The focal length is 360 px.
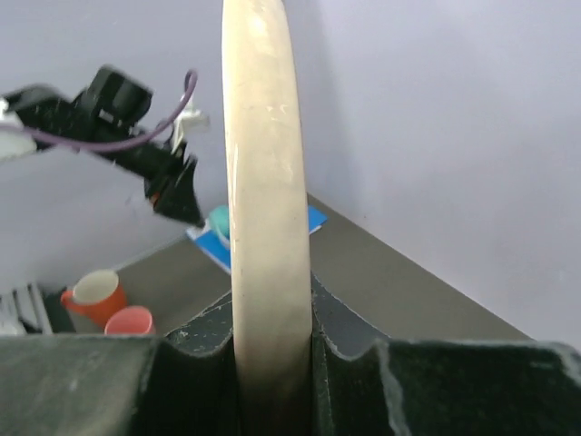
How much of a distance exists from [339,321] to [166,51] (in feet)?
2.816

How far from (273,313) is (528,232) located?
70.2cm

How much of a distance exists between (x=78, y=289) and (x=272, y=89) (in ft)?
2.493

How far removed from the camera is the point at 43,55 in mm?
658

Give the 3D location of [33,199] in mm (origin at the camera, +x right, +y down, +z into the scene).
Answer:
(-557, -47, 761)

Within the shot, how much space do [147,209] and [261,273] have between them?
0.943 m

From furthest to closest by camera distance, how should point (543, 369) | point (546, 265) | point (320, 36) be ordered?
point (320, 36) → point (546, 265) → point (543, 369)

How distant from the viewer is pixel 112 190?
0.860 m

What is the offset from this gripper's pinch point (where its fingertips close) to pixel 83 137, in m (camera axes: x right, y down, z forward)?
(-0.263, -0.128, 0.307)

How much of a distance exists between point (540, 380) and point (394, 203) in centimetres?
85.7

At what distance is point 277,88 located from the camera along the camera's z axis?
0.078 m

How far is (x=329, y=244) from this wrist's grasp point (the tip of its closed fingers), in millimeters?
781

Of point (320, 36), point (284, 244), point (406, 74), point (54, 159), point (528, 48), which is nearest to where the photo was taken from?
point (284, 244)

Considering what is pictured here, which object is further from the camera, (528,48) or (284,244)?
(528,48)

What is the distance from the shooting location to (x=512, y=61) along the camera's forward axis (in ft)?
1.791

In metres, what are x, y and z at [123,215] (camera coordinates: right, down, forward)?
(-0.427, -0.014, 0.909)

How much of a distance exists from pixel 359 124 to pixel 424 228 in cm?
28.6

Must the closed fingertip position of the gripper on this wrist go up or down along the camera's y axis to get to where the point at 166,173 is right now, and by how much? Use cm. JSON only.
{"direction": "up", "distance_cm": 9.0}

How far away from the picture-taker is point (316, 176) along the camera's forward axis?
1059mm

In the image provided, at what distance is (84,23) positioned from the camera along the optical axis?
2.210 ft

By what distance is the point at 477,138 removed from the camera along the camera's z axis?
0.635 m

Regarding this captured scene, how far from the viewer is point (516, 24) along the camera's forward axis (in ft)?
1.717

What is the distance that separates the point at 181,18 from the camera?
77.3 cm

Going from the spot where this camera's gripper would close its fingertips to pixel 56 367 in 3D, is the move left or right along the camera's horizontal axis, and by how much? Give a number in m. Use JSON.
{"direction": "left", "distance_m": 0.018}

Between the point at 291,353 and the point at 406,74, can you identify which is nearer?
the point at 291,353

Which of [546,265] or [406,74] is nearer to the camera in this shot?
[546,265]

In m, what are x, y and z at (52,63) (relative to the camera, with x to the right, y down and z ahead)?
(-0.455, -0.302, 0.672)
